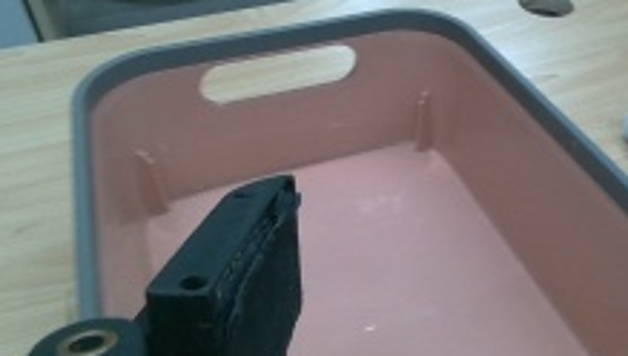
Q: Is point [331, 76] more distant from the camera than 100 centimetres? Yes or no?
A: No
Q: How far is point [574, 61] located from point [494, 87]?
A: 20 centimetres
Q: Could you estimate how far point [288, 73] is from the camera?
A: 46 centimetres
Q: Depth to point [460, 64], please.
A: 33 centimetres
